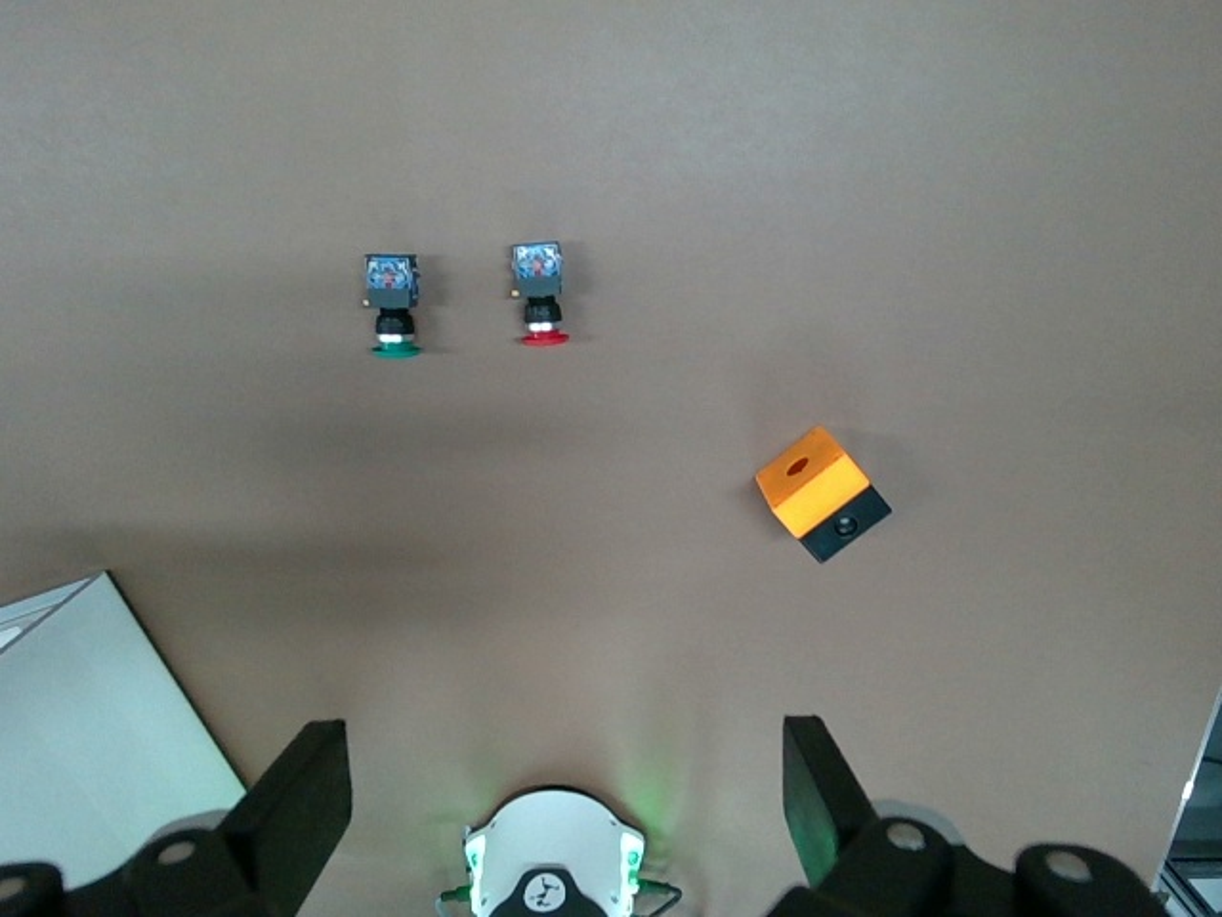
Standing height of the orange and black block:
0.076 m
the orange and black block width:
0.071 m
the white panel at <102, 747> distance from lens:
0.594 m
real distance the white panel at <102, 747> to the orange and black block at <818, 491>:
0.611 m
